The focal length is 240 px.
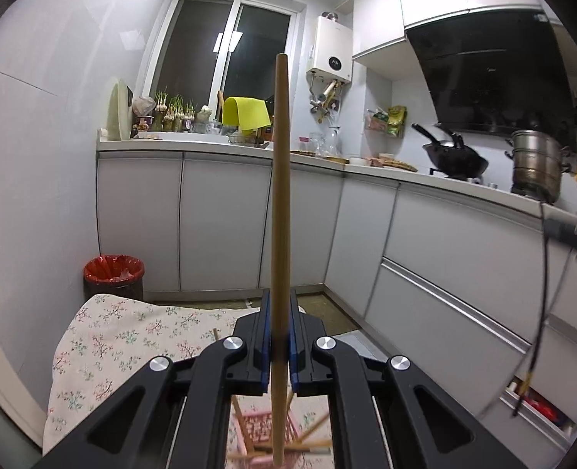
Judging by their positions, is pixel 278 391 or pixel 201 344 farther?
pixel 201 344

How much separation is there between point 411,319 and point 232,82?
1812 millimetres

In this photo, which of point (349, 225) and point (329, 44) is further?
point (329, 44)

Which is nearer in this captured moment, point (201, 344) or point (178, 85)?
point (201, 344)

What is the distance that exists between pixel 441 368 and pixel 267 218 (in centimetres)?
99.0

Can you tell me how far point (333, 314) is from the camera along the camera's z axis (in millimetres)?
1205

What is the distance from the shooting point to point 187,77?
51.10 inches

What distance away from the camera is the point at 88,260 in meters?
0.696

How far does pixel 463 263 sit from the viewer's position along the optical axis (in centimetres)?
61.5

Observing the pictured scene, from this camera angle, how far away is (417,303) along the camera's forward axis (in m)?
0.777

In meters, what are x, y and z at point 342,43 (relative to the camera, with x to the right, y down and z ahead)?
(0.428, -1.452, 1.338)

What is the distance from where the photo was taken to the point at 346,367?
67mm

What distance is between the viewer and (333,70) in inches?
54.75

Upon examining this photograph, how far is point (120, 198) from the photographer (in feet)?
2.675

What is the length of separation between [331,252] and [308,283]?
223 mm

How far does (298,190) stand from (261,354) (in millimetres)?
1094

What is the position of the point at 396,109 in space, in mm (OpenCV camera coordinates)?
(782, -894, 1414)

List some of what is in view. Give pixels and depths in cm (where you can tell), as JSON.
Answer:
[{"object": "red-lined bin", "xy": [114, 273], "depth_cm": 76.9}, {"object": "floral cloth", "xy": [121, 338], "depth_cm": 38.9}, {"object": "pink basket", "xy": [268, 442]}, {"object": "long wooden chopstick", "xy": [281, 199]}, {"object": "wok", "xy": [453, 157], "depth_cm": 78.6}]
